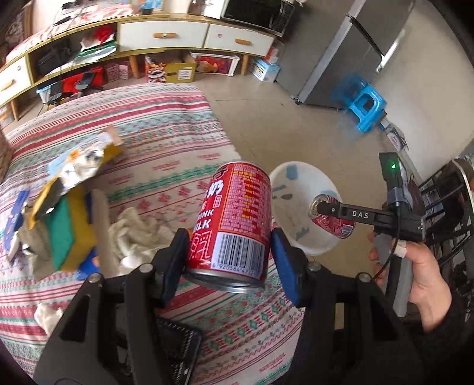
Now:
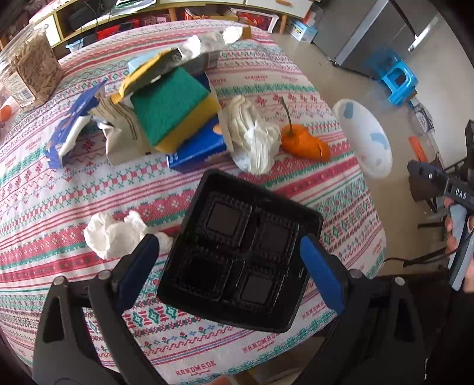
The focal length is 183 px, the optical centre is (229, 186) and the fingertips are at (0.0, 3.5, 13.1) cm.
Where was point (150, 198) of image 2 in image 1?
[72, 297]
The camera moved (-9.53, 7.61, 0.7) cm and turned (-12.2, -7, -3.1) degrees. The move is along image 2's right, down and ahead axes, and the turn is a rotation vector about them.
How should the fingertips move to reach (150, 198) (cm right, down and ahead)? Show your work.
Match in image 1: (72, 297)
Lens distortion: too large to triangulate
Estimated depth ≈ 15.4 cm
Right of the camera ≈ -7.1 cm
Down from the camera ≈ 1.1 cm
From the fingertips = (right, down, depth) − fingertips = (-7.1, 1.1, 15.4) − (0.0, 3.5, 13.1) = (-7.1, -2.4, 2.3) cm
Between the fingers? no
